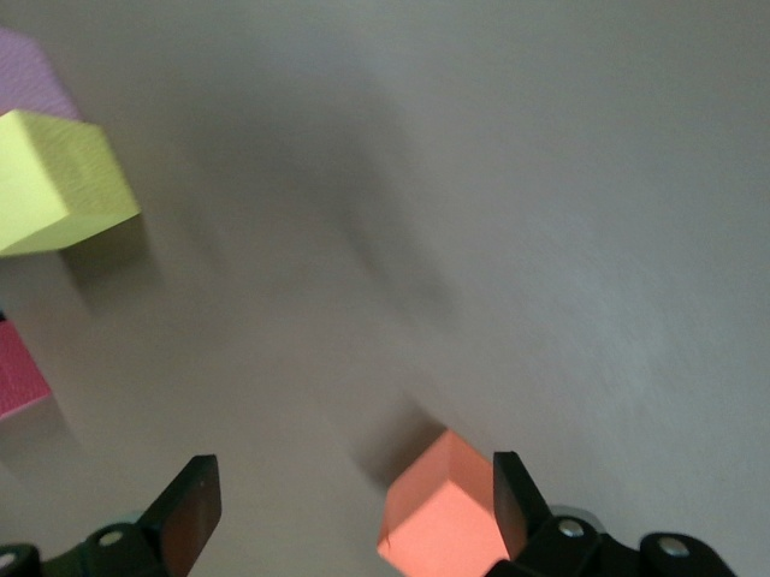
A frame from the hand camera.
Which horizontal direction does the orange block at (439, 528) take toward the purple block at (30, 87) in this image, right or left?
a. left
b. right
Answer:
a
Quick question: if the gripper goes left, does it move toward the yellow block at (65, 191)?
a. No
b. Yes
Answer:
b
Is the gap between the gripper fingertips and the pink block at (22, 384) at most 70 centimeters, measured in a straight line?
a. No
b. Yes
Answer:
b
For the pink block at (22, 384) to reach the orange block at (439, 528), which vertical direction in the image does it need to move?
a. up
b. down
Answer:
b
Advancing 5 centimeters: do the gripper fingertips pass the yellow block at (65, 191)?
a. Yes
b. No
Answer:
b
